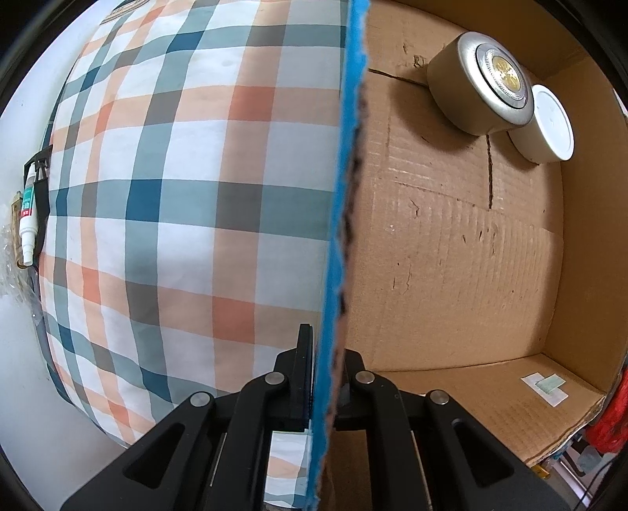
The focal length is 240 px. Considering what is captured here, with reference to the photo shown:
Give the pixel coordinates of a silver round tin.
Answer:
(477,85)

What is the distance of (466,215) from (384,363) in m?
0.120

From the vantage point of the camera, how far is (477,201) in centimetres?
14.1

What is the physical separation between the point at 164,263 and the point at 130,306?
0.054 metres

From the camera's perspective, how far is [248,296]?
0.486 ft

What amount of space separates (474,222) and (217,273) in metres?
0.181

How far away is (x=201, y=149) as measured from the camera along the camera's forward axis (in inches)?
5.31

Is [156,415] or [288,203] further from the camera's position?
[156,415]

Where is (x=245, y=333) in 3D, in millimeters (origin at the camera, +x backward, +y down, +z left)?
(-152, 47, 47)

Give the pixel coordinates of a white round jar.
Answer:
(548,126)

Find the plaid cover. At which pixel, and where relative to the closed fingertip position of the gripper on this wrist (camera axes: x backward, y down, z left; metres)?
(177,197), offset (-0.008, -0.080, 0.094)

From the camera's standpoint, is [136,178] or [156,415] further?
[156,415]

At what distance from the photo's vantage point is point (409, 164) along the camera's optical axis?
13.8cm

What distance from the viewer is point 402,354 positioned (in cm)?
15.6

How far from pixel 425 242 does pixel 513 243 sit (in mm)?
88

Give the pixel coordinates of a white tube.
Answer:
(26,214)

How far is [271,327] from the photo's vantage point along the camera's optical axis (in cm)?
15.1

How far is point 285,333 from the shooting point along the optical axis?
0.152m

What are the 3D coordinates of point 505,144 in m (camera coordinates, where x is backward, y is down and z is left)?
(-0.134, -0.100, -0.158)

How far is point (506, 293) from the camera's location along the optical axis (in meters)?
0.151
